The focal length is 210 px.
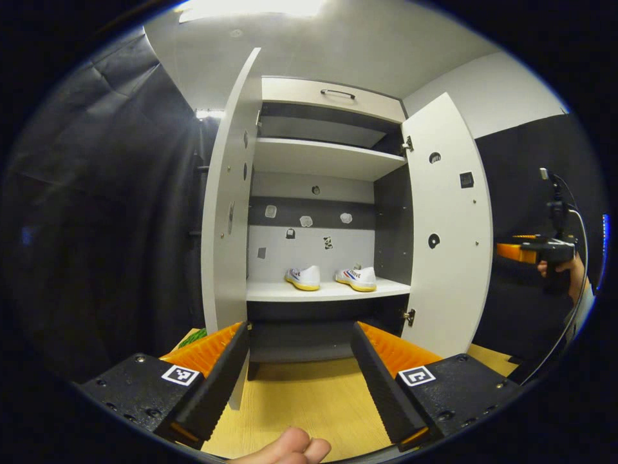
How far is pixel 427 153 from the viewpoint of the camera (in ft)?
1.507

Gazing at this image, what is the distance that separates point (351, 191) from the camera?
796 mm

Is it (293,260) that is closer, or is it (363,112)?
(363,112)

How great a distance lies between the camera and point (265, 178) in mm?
734

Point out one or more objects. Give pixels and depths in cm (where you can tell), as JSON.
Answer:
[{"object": "white shoe cabinet", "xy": [333, 96], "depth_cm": 52.9}, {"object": "floor", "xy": [308, 406]}]

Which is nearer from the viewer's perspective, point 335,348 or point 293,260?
point 335,348

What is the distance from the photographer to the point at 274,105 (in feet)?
1.688

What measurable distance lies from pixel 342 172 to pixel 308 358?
689mm

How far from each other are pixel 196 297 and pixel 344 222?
822 mm

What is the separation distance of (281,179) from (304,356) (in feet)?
2.188

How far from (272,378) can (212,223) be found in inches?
21.50

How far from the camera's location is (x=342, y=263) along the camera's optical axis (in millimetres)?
779

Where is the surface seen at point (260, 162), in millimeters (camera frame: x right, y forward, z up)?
(-159, 631, 261)

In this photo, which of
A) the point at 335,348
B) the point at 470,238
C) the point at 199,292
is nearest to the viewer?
the point at 470,238

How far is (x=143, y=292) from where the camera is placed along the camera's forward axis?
0.561 m

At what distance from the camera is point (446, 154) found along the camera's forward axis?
38.7 cm

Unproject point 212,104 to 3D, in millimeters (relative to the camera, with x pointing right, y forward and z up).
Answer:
(-625, 1000, 969)

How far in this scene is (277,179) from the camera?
2.436ft
